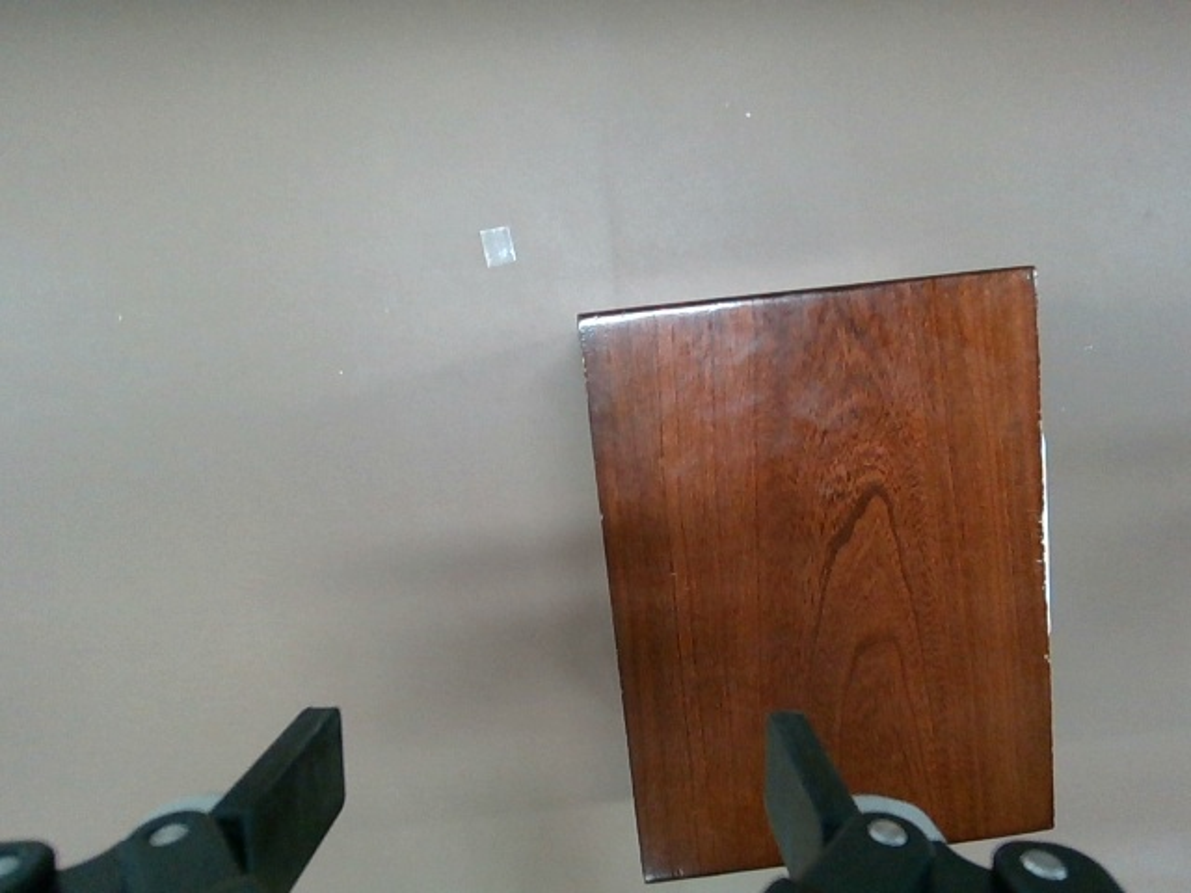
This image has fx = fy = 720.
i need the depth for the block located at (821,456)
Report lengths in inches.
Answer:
15.9 inches.
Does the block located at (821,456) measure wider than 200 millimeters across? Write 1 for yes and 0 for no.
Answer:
1
